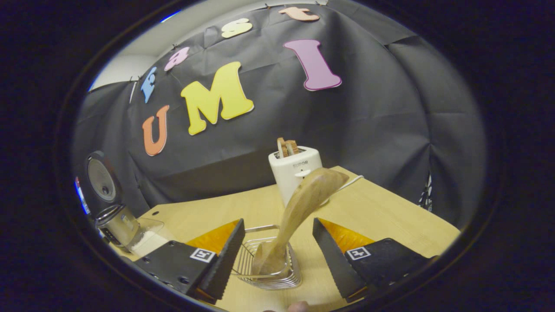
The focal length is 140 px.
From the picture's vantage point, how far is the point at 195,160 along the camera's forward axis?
0.610m

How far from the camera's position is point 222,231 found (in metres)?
0.117

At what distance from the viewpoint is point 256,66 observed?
0.451m

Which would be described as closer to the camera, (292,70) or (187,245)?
(187,245)

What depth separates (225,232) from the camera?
0.116 meters

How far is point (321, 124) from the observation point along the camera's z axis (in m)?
0.514

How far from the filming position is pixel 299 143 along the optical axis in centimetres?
55.2

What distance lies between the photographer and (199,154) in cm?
59.9

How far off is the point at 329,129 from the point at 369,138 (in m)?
0.182

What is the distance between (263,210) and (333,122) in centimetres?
44.9

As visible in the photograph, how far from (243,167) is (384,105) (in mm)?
693

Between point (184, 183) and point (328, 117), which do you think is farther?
point (184, 183)

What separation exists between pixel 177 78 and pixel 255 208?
0.894 meters

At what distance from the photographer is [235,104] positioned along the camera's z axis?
1.678 feet

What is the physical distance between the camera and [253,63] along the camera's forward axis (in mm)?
449

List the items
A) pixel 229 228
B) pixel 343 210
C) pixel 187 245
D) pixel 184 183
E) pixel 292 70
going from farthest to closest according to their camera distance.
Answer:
pixel 184 183, pixel 292 70, pixel 343 210, pixel 229 228, pixel 187 245

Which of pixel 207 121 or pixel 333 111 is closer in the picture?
pixel 333 111

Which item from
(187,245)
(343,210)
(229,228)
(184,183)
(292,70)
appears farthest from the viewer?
(184,183)

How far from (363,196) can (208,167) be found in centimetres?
62.5

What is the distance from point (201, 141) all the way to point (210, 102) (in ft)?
0.669

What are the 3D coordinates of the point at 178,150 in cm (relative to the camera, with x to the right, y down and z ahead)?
(-49.8, -10.7, 60.9)

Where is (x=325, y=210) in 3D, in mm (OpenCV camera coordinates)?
(130, 122, 337)

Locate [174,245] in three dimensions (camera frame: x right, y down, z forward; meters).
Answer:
(-0.072, 0.063, 0.067)
